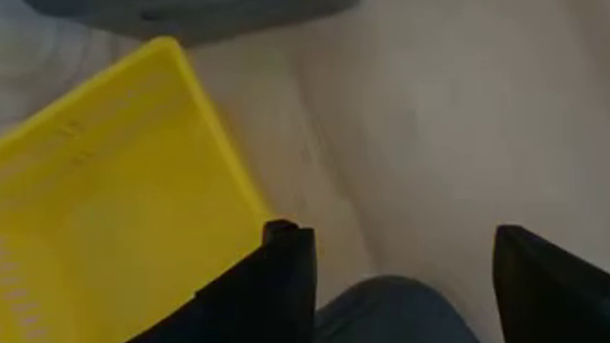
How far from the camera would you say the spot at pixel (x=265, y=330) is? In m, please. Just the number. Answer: 0.070
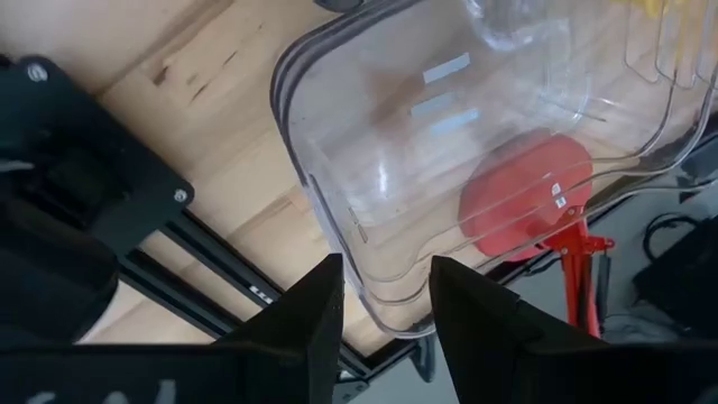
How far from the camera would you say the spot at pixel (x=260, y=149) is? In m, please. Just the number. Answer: 0.289
